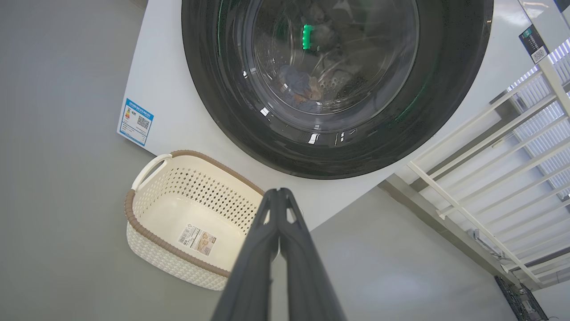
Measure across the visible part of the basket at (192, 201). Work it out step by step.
Physical span ≈ 23.3 cm
Endpoints: (162, 270), (211, 158)
Span in pixels = √((211 − 162)² + (270 − 158)²) = 122 px
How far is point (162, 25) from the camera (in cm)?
36.9
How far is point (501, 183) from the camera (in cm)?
136.7
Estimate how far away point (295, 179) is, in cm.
52.8
